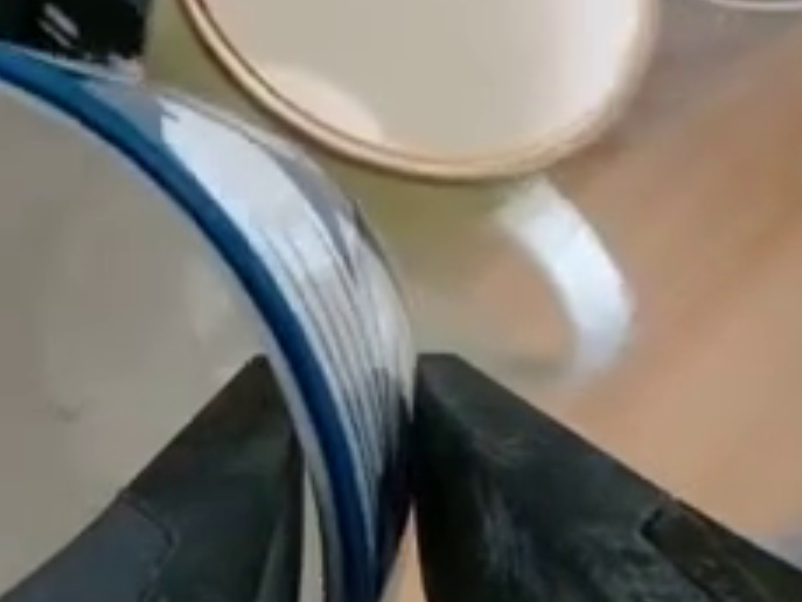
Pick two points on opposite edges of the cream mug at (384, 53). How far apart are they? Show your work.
True span ≈ 9.0 cm
Endpoints: (145, 33), (640, 75)
Apparent span = √((640 - 145)² + (75 - 33)²) = 497 px
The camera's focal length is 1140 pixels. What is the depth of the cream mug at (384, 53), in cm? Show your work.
Depth = focal length × true span / apparent span = 1140 × 9.0 / 497 = 20.6 cm
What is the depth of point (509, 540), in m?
0.08
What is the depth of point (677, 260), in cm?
33.2
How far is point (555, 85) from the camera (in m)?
0.20
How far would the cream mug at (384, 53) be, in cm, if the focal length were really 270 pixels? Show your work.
Depth = focal length × true span / apparent span = 270 × 9.0 / 497 = 4.9 cm
